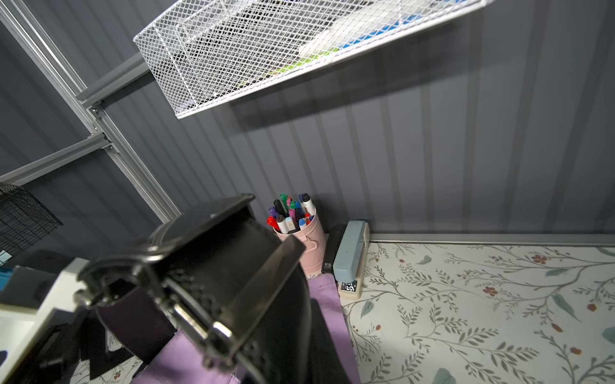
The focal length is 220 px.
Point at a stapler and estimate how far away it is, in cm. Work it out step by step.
Position in the image: (351, 258)
Edge pixels: (344, 296), (356, 220)
Apparent size = sqrt((356 - 344)**2 + (296 - 220)**2) = 77 px
True size ~ 14.1 cm
Distance = focal length * true size / apparent size = 220 * 14.1 / 77 = 40.3 cm
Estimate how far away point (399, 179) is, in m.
0.41
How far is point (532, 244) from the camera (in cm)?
35.1
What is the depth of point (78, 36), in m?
0.48
